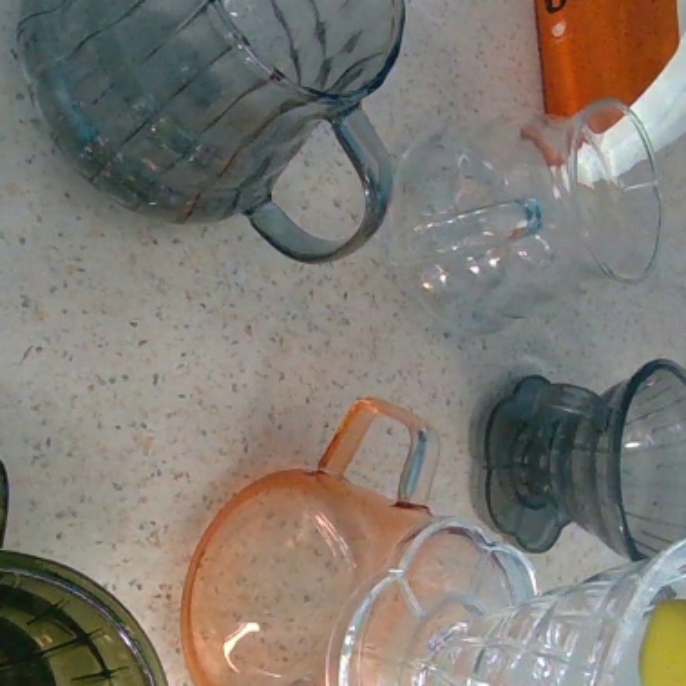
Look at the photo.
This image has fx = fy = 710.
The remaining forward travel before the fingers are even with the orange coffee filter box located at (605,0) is 38.2 centimetres.
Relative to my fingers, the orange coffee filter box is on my right.
